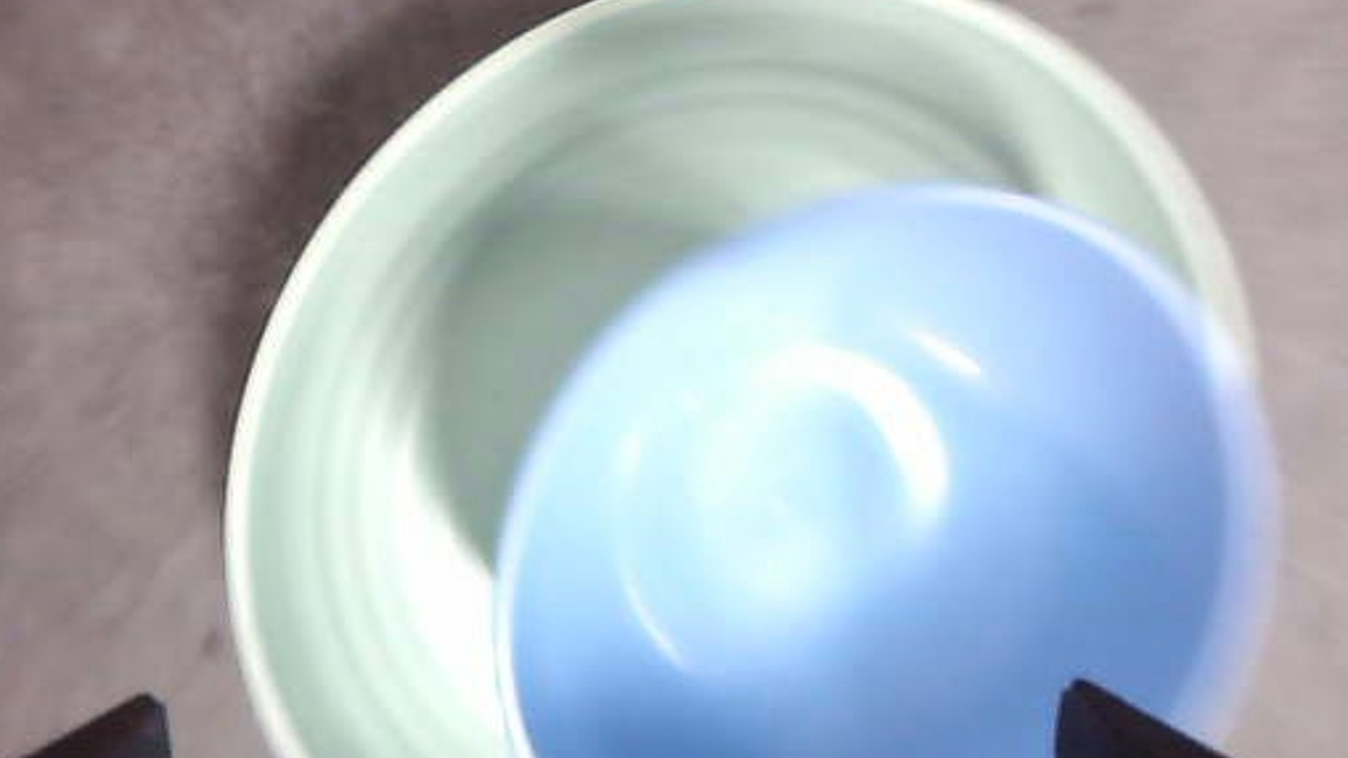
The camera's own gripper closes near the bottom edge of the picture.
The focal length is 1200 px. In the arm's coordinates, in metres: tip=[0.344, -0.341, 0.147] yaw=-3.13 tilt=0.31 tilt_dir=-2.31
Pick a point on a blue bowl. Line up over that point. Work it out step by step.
Blue bowl: pixel (912, 459)
Going straight down, the gripper lands at: (529, 561)
Error right in the picture: about 0.087 m
Error up in the picture: about 0.006 m
Picture right, in the arm's axes = (cos(yaw), sin(yaw)) = (cos(-3.13), sin(-3.13)) = (-1.000, -0.012)
Picture up, in the arm's axes = (-sin(yaw), cos(yaw)) = (0.012, -1.000)
Move = error right * picture right + error up * picture up = 0.087 * (-1.000, -0.012) + 0.006 * (0.012, -1.000) = (-0.087, -0.007) m
Target = tip + move = (0.344, -0.341) + (-0.087, -0.007) = (0.257, -0.348) m
Length of the move = sqrt((-0.087)^2 + (-0.007)^2) = 0.087 m
Lined up already (within 0.02 m)? 0.087 >= 0.02, so no
